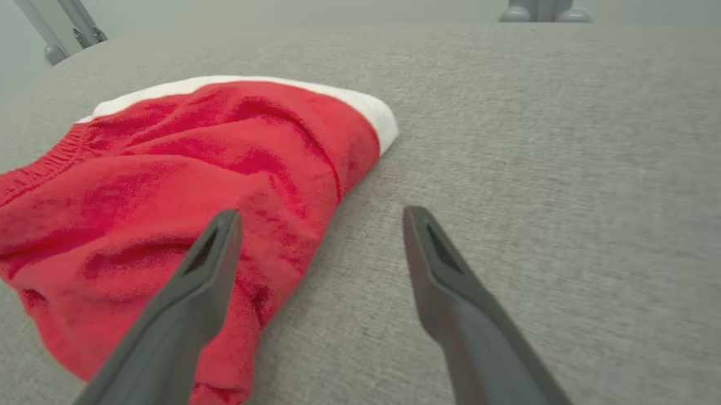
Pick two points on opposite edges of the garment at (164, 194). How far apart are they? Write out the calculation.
Physical size ≈ 13.5 cm
Endpoints: (67, 367), (231, 77)
Size in the image = √((231 - 67)² + (367 - 77)²) = 333 px
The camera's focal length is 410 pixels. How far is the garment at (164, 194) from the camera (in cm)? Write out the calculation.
Depth = focal length × physical size / size in the image = 410 × 13.5 / 333 = 16.6 cm
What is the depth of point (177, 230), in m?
0.13
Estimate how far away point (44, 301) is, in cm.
16.4
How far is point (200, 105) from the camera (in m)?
0.18
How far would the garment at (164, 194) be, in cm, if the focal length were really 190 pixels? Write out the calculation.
Depth = focal length × physical size / size in the image = 190 × 13.5 / 333 = 7.7 cm
